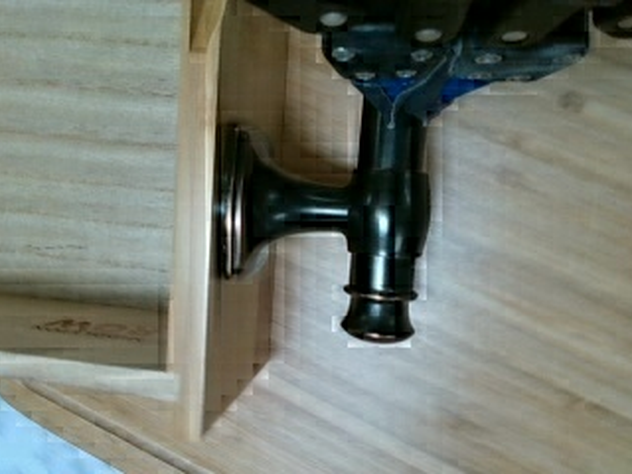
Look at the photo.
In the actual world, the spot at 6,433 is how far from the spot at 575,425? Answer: 26.9 cm
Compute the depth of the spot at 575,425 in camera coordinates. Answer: 24.9 cm
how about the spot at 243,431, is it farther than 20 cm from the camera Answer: yes
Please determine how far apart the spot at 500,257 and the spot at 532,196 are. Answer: 2.7 cm
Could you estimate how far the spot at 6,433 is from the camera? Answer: 30.7 cm
